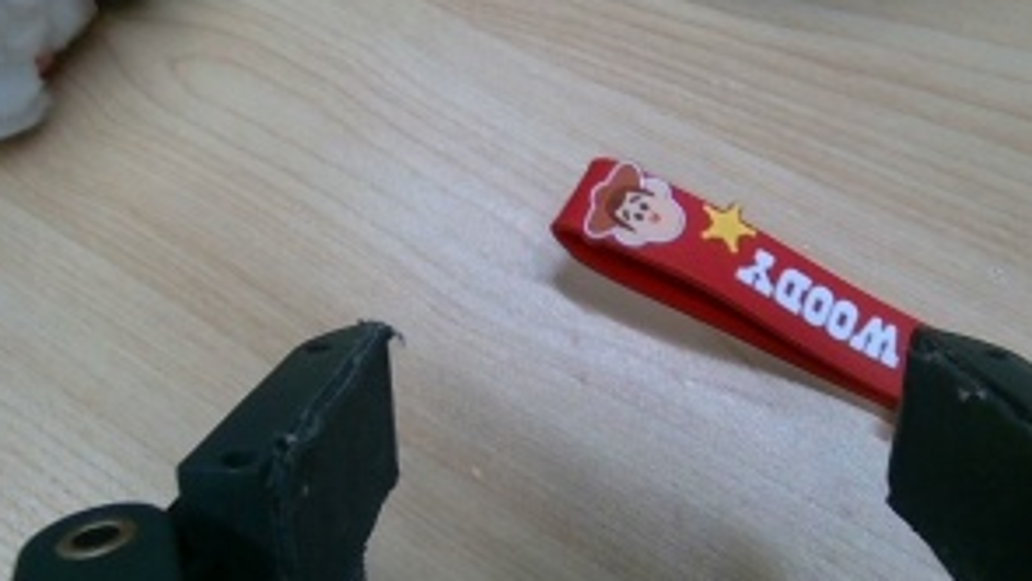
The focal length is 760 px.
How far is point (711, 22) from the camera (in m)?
0.179
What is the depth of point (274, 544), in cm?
6.8
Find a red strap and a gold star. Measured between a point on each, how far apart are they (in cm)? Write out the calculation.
Red strap: at (676, 246), depth ≈ 13.4 cm
Gold star: at (725, 232), depth ≈ 13.7 cm
Gap across the image ≈ 0.9 cm
Depth gap = 13.7 − 13.4 = 0.3 cm
Total distance = √(gap across the image² + depth gap²) = √(0.9² + 0.3²) = 0.9 cm
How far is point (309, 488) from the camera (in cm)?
7.4
